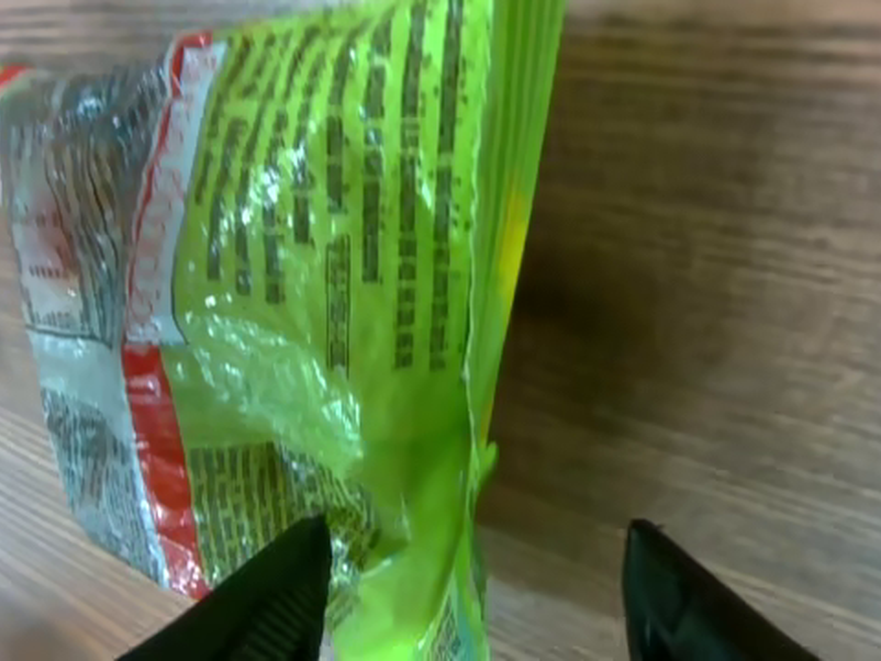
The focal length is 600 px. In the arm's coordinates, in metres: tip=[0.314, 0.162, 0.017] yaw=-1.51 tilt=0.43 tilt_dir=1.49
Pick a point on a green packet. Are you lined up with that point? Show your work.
Green packet: at (267, 186)
Going straight down, the gripper lands at: (474, 547)
Error right in the image ≈ -0.029 m
Error up in the image ≈ 0.055 m
Image right, in the arm's axes = (cos(yaw), sin(yaw)) = (cos(-1.51), sin(-1.51)) = (0.061, -0.998)
Image up, in the arm's axes = (-sin(yaw), cos(yaw)) = (0.998, 0.061)
Move = error right · image right + error up · image up = -0.029 · (0.061, -0.998) + 0.055 · (0.998, 0.061) = (0.053, 0.032) m
Target = tip + move = (0.314, 0.162) + (0.053, 0.032) = (0.367, 0.194) m
Length of the move = √(0.053² + 0.032²) = 0.062 m
Lined up (within 0.02 m)? 0.062 ≥ 0.02, so no
